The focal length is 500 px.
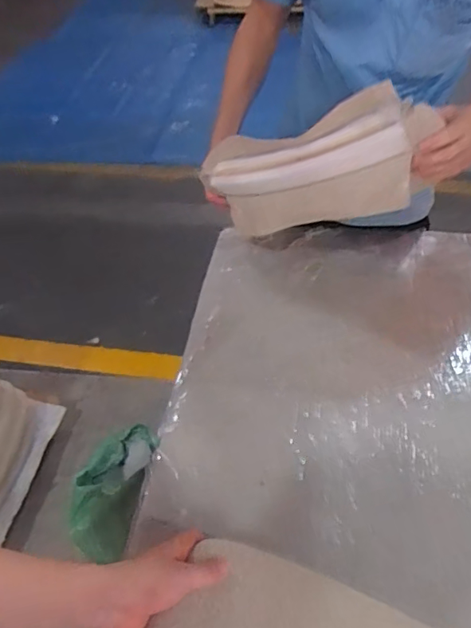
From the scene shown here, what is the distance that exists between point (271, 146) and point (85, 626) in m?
0.73

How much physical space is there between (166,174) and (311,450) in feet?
6.90

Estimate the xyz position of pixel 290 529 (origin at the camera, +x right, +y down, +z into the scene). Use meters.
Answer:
(0.074, 0.291, 0.671)

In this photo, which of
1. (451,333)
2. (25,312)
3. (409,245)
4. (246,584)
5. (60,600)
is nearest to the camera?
(60,600)

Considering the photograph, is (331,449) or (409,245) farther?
(409,245)

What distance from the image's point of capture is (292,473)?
0.71 meters

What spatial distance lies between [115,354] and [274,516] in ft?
4.27

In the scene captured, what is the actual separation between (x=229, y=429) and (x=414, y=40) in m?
0.66

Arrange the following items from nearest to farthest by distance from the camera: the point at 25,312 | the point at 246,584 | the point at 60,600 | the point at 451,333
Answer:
the point at 60,600 → the point at 246,584 → the point at 451,333 → the point at 25,312

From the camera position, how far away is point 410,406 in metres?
0.78

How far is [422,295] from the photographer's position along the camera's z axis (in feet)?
3.09

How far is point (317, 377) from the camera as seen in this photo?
0.83 metres

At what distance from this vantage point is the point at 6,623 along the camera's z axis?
0.43m

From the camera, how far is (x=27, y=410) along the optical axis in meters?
1.52

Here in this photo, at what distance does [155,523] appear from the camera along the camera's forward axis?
0.68 metres

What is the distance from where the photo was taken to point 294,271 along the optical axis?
999 mm

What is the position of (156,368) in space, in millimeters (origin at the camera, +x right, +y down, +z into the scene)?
(-284, 197, 1807)

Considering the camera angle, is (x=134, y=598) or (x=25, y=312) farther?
(x=25, y=312)

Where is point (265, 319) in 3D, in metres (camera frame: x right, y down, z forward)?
(0.056, 0.010, 0.918)

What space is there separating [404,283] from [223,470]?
20.23 inches

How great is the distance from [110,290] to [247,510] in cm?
164.7

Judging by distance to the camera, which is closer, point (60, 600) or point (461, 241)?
point (60, 600)

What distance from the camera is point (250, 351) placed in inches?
34.11
